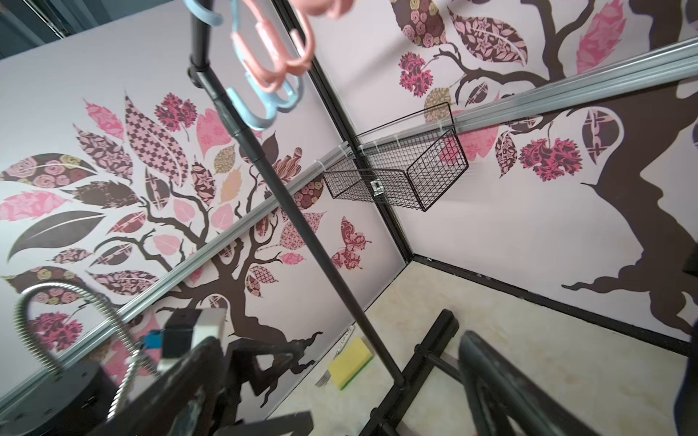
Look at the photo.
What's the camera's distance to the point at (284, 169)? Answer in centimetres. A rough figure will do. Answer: It's 72 cm away.
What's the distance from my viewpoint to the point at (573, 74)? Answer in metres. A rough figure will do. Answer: Estimated at 0.34 m.
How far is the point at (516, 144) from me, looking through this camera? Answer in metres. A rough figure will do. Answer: 0.45 m, roughly.
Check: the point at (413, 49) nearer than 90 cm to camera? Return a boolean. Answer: True
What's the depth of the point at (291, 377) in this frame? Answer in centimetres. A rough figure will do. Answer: Around 76 cm.
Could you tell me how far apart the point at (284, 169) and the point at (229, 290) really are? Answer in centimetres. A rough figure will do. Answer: My estimate is 35 cm.
